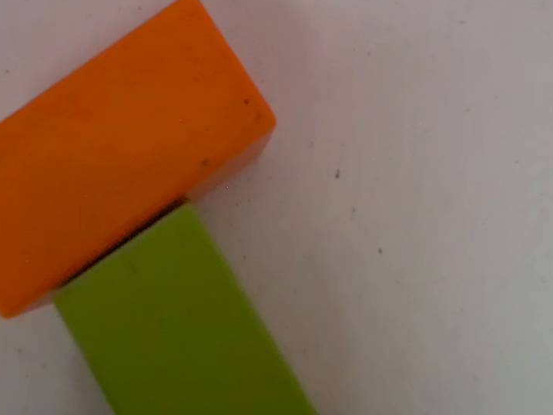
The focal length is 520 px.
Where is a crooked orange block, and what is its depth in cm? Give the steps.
Location: (155, 121)
Edge pixels: (52, 86), (145, 225)
Span in the image = √((145 - 52)² + (225 - 86)²) = 167 px
Real span ≈ 3.0 cm
Depth = focal length · real span / span in the image = 520 · 3.0 / 167 = 9.3 cm
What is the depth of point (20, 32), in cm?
12.6
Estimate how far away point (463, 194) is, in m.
0.121
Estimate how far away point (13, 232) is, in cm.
9.4
